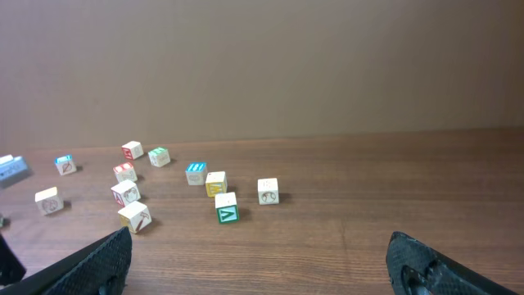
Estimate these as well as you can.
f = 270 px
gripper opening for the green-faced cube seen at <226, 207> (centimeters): 2.8
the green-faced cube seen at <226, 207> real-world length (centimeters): 4.0
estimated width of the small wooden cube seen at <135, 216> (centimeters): 4.1
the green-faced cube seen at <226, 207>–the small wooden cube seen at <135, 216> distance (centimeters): 12.7
